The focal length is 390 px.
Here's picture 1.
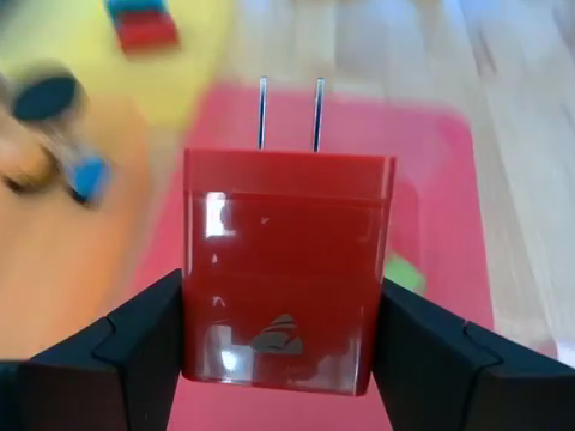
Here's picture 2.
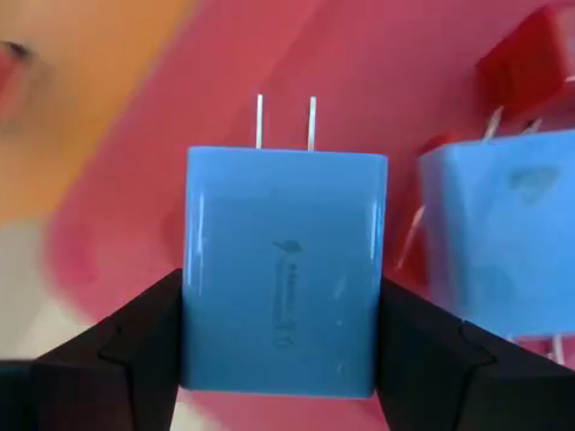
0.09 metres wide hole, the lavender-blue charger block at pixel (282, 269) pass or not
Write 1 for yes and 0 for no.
1

